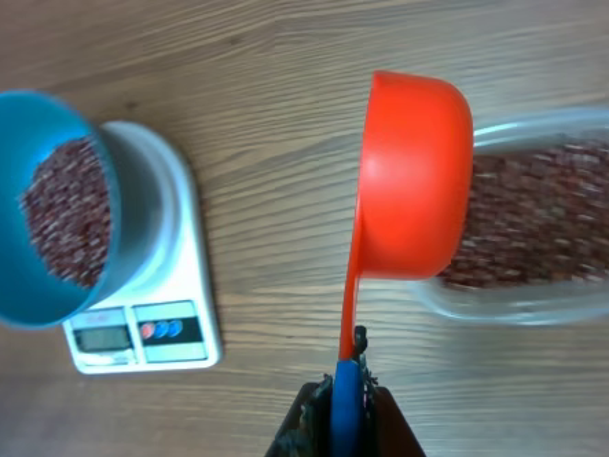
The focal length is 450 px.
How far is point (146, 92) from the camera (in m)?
0.40
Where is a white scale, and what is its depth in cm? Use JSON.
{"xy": [147, 331], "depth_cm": 39.4}
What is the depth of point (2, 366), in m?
0.47
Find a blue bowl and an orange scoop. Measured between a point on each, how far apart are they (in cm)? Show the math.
Blue bowl: at (15, 125), depth ≈ 34.0 cm
Orange scoop: at (415, 156), depth ≈ 11.6 cm
Offset in the image plane ≈ 28.7 cm
Depth offset = 34.0 - 11.6 = 22.4 cm
Distance = sqrt(offset in the image plane^2 + depth offset^2) = sqrt(28.7^2 + 22.4^2) = 36.4 cm
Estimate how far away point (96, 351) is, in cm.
41.2
